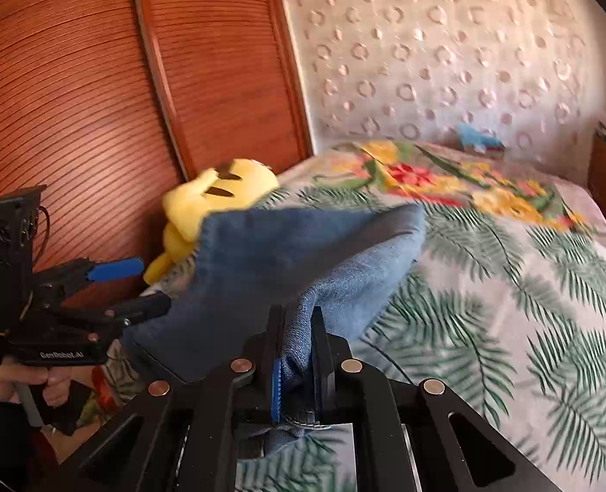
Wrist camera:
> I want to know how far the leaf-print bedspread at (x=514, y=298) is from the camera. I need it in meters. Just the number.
0.25
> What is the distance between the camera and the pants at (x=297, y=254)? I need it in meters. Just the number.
0.27
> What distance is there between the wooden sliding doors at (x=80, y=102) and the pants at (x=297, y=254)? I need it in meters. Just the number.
0.70
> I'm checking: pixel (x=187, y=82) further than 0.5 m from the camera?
Yes
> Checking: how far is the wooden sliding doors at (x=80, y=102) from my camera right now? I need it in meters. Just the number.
0.44
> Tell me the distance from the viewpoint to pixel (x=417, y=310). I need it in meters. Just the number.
0.27
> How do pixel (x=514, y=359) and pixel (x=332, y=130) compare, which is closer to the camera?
pixel (x=514, y=359)
